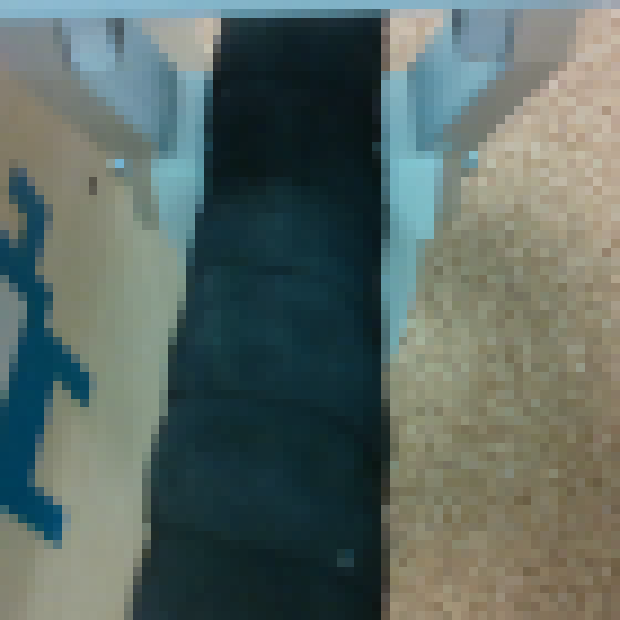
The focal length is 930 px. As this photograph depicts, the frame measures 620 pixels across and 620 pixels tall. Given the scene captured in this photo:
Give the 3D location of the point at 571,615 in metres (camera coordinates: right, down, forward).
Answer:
(0.069, 0.081, 0.247)

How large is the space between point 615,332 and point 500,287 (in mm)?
39

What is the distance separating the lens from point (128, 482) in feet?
0.727

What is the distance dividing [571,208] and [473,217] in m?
0.032

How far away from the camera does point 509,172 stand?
327mm

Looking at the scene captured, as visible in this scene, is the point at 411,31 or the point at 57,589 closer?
the point at 57,589

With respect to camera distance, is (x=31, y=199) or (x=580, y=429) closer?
(x=31, y=199)

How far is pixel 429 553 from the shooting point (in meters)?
0.264

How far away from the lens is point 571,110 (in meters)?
0.335

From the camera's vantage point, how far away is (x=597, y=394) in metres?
0.277

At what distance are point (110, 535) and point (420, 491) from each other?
0.099 meters

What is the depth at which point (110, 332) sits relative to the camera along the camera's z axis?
22.4cm

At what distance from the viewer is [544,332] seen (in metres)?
0.291

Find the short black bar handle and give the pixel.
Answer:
(279, 341)

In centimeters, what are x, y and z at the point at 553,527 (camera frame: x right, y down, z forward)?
(6.8, 6.1, 26.0)

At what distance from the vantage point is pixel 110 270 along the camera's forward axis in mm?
228

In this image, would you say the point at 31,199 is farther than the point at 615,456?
No

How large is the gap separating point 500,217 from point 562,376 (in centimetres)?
6.4
